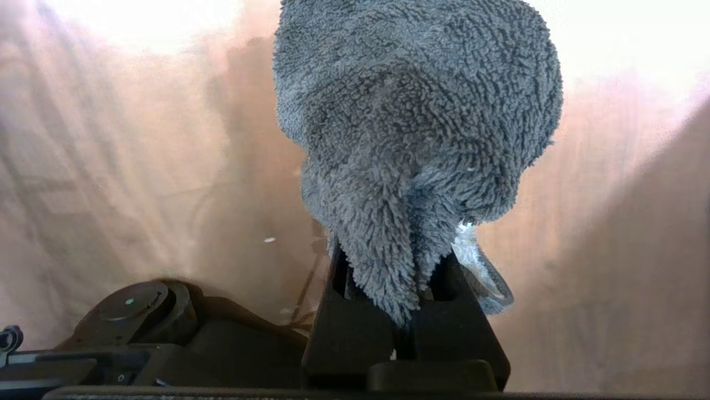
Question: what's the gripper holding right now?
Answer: a fuzzy gray cloth

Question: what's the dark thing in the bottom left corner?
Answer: a black mechanical part, maybe part of a robot

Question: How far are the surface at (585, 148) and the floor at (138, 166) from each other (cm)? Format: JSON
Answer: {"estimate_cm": 60.3}

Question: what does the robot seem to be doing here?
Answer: it seems to be picking up or moving a gray cloth.

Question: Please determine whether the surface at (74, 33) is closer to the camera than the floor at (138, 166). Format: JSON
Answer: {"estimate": true}

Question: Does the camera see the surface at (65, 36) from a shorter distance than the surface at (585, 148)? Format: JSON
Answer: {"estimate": true}

